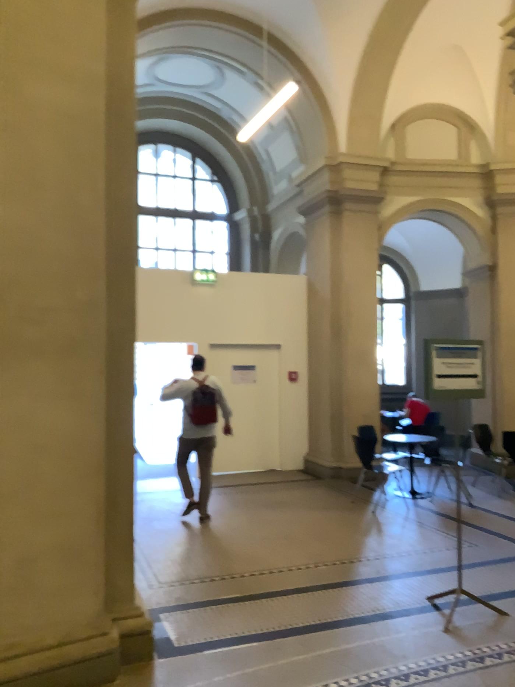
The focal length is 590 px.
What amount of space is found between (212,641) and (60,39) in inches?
137

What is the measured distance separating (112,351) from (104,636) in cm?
154

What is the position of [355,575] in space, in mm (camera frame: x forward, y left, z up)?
(4479, -742, -1748)

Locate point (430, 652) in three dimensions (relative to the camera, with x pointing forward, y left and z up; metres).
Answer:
(3.34, -0.97, -1.73)

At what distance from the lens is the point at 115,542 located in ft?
11.0

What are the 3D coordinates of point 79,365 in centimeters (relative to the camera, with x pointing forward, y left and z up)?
(320, 96, -12)

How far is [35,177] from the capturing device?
10.0ft

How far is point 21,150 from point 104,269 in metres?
0.74

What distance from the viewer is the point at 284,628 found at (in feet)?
12.0

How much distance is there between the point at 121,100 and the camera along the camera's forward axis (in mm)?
3460

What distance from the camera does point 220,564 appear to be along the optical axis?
475 centimetres

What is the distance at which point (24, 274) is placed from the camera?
302cm

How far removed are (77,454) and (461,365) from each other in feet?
8.48

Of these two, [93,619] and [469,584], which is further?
[469,584]

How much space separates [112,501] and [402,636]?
189 cm

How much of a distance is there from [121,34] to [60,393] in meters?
2.13

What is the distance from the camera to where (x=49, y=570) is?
9.98 feet

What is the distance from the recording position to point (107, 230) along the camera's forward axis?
3.36m

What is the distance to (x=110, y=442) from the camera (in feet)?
11.0
